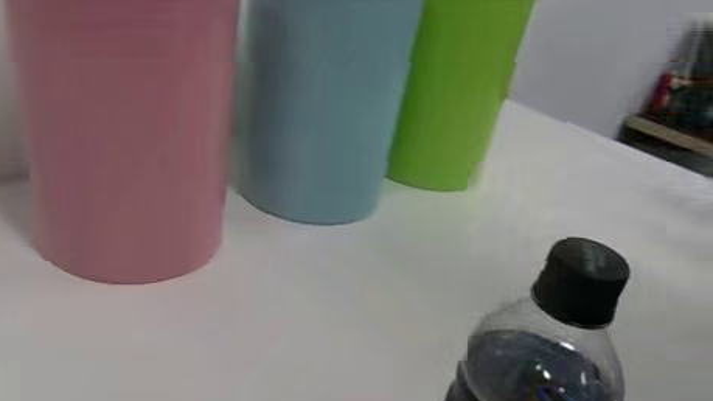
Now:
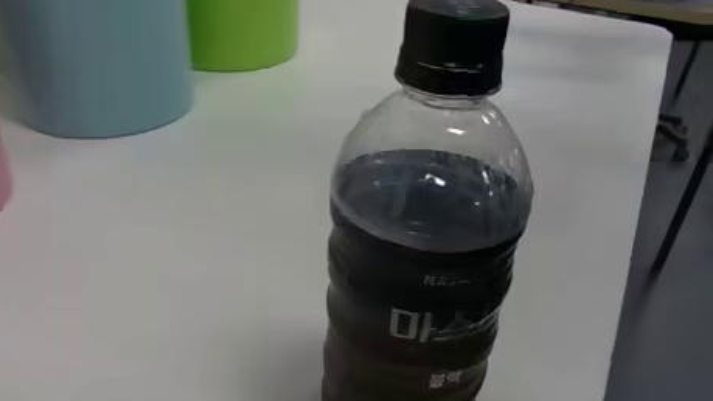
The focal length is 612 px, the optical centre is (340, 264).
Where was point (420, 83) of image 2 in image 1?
[545, 308]
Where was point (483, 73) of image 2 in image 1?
[596, 314]
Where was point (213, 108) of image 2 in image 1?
[391, 217]
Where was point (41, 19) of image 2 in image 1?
[281, 123]
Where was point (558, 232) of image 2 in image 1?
out of view
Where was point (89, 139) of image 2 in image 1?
[286, 219]
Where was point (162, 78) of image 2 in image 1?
[357, 186]
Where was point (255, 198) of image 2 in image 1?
[404, 310]
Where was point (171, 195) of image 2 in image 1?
[337, 287]
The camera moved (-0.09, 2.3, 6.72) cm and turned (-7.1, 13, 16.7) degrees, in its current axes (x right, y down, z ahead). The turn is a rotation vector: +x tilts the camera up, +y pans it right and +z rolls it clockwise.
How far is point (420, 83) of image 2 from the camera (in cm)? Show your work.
Match in image 1: (545, 308)
Lens distortion: small
Without the rotation = (545, 308) rotated by (7.1, -13, -16.7) degrees = (394, 194)
Shift in y = 194 - 83 = 111 px
Pixels from centre = 194 - 264 = -70 px
Depth = (focal length × move down - pixels from centre × move ahead) / shift = (612 × 2.3 - (-70) × 6.72) / 111 = (1407.6 - (-470.4)) / 111 = 1878 / 111 = 16.9 cm
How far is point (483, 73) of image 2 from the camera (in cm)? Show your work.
Match in image 1: (596, 314)
Lens distortion: small
Without the rotation = (596, 314) rotated by (7.1, -13, -16.7) degrees = (440, 186)
Shift in y = 186 - 73 = 113 px
Pixels from centre = 186 - 264 = -78 px
Depth = (focal length × move down - pixels from centre × move ahead) / shift = (612 × 2.3 - (-78) × 6.72) / 113 = (1407.6 - (-524.16)) / 113 = 1931.76 / 113 = 17.1 cm
